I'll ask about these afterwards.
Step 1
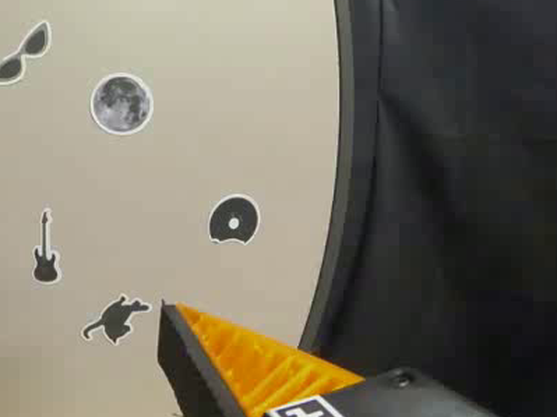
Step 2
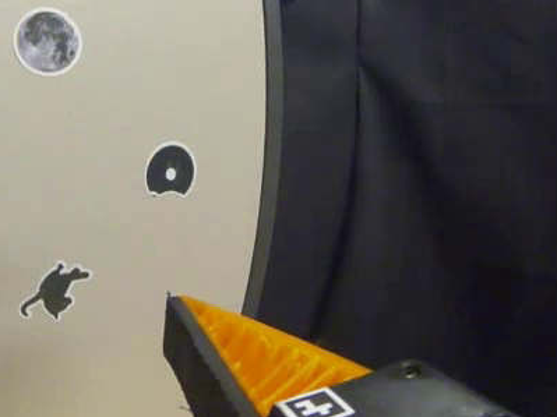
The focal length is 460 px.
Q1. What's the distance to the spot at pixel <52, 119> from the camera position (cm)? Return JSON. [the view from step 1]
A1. {"value_cm": 28.1}

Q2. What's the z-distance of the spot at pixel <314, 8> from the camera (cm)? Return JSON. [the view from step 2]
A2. {"value_cm": 90.9}

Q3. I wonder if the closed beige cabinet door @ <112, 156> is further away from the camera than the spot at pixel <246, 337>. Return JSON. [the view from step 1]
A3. {"value": true}

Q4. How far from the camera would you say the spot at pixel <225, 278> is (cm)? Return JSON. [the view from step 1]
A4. {"value_cm": 37.6}

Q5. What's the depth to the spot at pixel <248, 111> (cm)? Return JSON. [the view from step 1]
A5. {"value_cm": 35.6}

